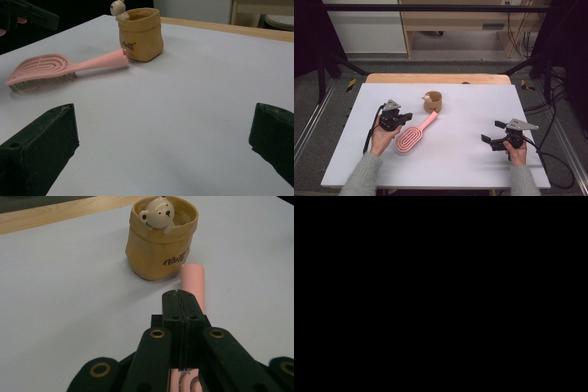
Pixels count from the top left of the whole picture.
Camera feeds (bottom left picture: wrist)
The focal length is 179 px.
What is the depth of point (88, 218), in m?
0.305
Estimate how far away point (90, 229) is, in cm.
28.7
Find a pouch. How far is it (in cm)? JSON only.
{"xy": [161, 241], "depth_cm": 18.8}
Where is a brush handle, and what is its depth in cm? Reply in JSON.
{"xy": [193, 277], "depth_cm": 20.4}
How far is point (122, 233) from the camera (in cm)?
29.1
